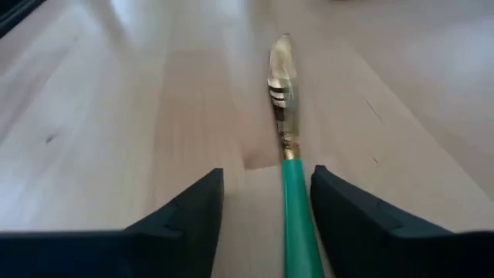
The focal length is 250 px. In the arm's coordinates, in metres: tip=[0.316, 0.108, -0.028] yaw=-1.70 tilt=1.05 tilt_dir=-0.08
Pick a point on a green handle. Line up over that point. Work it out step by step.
Green handle: at (302, 259)
Spot straight below the gripper: (270, 181)
Gap right in the picture ≈ 0.008 m
Gap up in the picture ≈ -0.033 m
Picture right, in the arm's axes = (cos(yaw), sin(yaw)) = (cos(-1.70), sin(-1.70)) = (-0.129, -0.992)
Picture up, in the arm's axes = (-sin(yaw), cos(yaw)) = (0.992, -0.129)
Move = gap right * picture right + gap up * picture up = 0.008 * (-0.129, -0.992) + (-0.033) * (0.992, -0.129) = (-0.034, -0.004) m
Goal = tip + move = (0.316, 0.108) + (-0.034, -0.004) = (0.282, 0.104) m
Length of the move = sqrt((-0.034)^2 + (-0.004)^2) = 0.034 m
Lined up before the move (within 0.02 m)? 0.034 >= 0.02, so no
